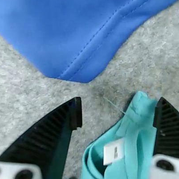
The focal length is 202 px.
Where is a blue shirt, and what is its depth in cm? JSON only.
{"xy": [63, 10], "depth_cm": 10.0}
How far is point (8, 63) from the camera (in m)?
0.129
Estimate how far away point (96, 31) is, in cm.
11.1
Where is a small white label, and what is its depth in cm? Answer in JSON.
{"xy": [113, 152], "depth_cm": 14.8}
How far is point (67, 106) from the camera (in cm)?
11.7
